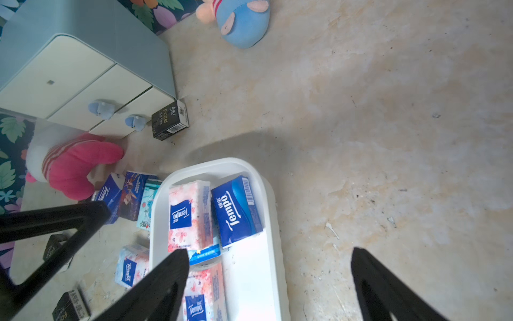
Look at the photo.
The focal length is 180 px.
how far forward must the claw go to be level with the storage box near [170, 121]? Still 9.6 inches.
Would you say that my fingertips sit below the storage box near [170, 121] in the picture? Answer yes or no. Yes.
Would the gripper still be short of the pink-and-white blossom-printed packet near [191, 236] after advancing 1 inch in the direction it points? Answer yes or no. yes
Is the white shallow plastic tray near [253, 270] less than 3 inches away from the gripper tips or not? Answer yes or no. no
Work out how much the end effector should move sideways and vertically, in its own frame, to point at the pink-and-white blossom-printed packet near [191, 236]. Go 3.3 inches left and 3.2 inches down.
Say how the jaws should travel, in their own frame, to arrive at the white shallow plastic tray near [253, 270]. Move the gripper 0.5 inches left, 5.7 inches down and 3.5 inches forward.
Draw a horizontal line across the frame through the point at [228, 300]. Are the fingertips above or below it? The fingertips appear above the point at [228, 300] in the frame.
